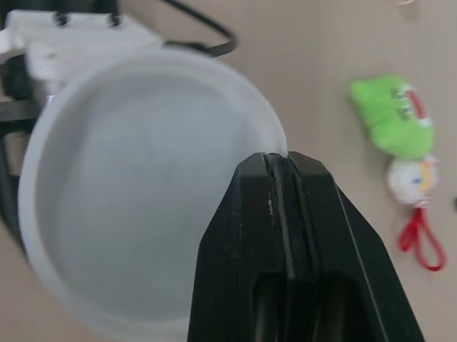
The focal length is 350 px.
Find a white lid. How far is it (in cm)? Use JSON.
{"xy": [135, 150], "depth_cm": 9.7}
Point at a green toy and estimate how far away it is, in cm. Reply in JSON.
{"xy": [395, 118], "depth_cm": 36.0}
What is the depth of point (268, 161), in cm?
8.8
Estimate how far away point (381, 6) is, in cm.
46.5
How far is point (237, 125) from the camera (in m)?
0.10
